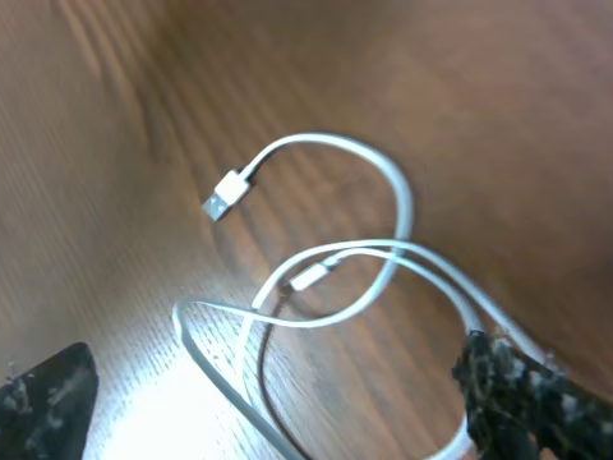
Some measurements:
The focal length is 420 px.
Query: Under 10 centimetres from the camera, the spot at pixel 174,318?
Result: No.
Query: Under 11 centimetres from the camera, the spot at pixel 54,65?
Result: No.
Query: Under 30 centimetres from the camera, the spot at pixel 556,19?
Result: Yes.
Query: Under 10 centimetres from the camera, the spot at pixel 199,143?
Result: No.
